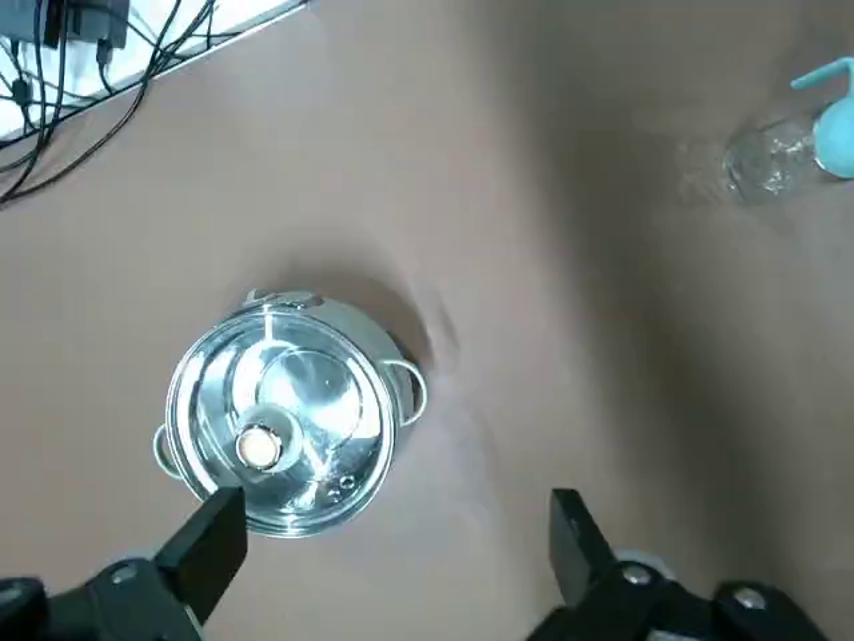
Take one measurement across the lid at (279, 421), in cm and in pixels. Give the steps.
True size ≈ 24.4 cm
Opposite edges: (181, 360), (380, 483)
Size in the image = √((380 - 181)² + (483 - 360)²) = 234 px
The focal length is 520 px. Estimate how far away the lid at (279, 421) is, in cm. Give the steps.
Distance = focal length × true size / size in the image = 520 × 24.4 / 234 = 54.2 cm
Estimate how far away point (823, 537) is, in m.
0.628
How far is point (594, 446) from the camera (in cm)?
64.1
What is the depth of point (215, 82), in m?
0.632
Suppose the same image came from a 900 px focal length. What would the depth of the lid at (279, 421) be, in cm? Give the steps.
Distance = focal length × true size / size in the image = 900 × 24.4 / 234 = 93.8 cm
